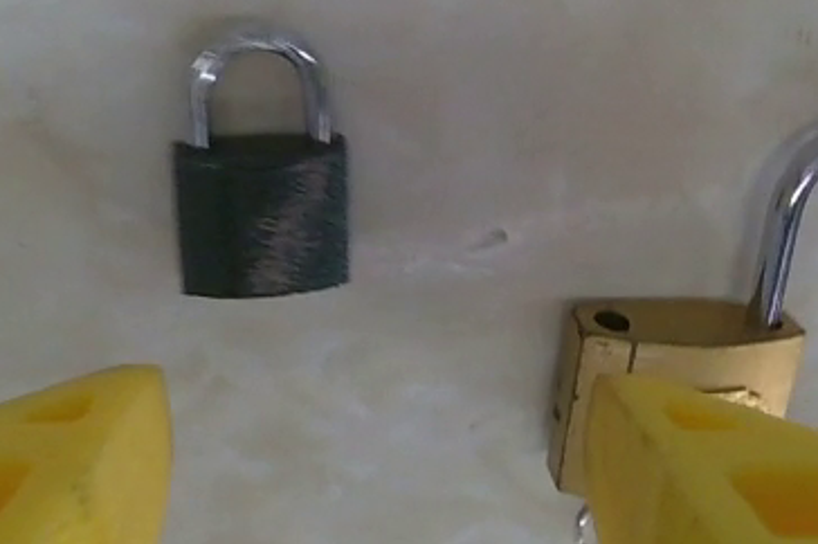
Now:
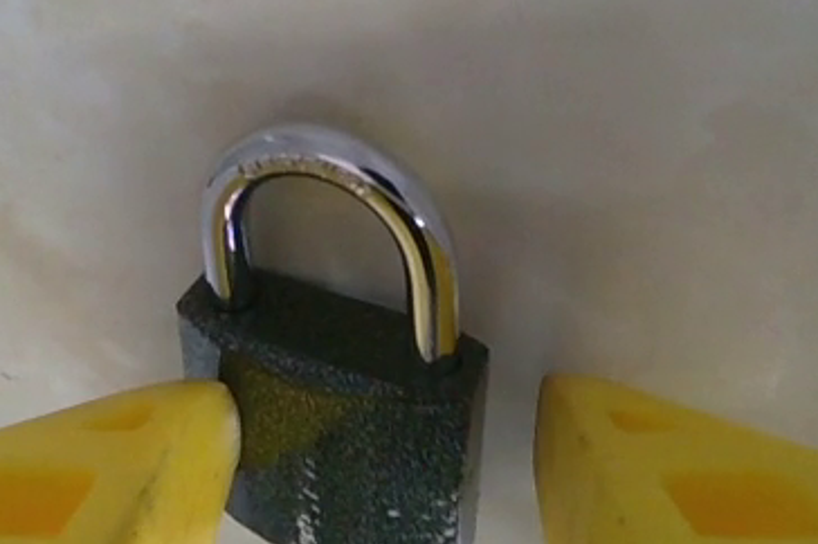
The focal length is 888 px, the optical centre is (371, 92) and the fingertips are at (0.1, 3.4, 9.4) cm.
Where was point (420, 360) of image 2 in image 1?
[321, 143]
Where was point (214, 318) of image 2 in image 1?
[200, 152]
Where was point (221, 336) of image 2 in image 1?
[207, 158]
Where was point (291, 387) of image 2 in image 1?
[253, 171]
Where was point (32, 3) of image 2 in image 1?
out of view
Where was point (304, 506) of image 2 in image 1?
[264, 255]
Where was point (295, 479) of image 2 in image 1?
[255, 237]
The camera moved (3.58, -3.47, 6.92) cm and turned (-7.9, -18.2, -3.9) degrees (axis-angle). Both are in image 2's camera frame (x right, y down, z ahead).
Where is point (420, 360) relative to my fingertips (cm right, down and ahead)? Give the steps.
Same point in image 1: (321, 143)
Lens distortion: small
Corrected for the turn = (321, 143) rotated by (7.9, 18.2, 3.9) degrees = (610, 25)
Parallax in y = 25 - 360 = -335 px
Pixels from centre = 25 - 92 = -67 px
Depth = (focal length · move down - pixels from centre · move ahead) / parallax = (888 · (-3.47) - (-67) · 6.92) / (-335) = (-3081.36 - (-463.64)) / (-335) = -2617.72 / (-335) = 7.8 cm
Right of the camera = (x - centre x) · depth / focal length = (420 - 371) · 7.8 / 888 = 0.4 cm
Down from the camera = (y - centre y) · depth / focal length = (360 - 92) · 7.8 / 888 = 2.4 cm
Offset = (right, down, depth) - fingertips = (0.4, 2.4, 7.8) - (0.1, 3.4, 9.4) = (0.3, -1.0, -1.6) cm
Between the fingers? maybe
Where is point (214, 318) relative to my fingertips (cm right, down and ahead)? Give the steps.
Same point in image 1: (200, 152)
Lens distortion: small
Corrected for the turn = (200, 152) rotated by (7.9, 18.2, 3.9) degrees = (486, 26)
Parallax in y = 26 - 318 = -292 px
Pixels from centre = 26 - 92 = -66 px
Depth = (focal length · move down - pixels from centre · move ahead) / parallax = (888 · (-3.47) - (-66) · 6.92) / (-292) = (-3081.36 - (-456.72)) / (-292) = -2624.64 / (-292) = 9.0 cm
Right of the camera = (x - centre x) · depth / focal length = (214 - 371) · 9.0 / 888 = -1.6 cm
Down from the camera = (y - centre y) · depth / focal length = (318 - 92) · 9.0 / 888 = 2.3 cm
Offset = (right, down, depth) - fingertips = (-1.6, 2.3, 9.0) - (0.1, 3.4, 9.4) = (-1.7, -1.1, -0.4) cm
Between the fingers? maybe
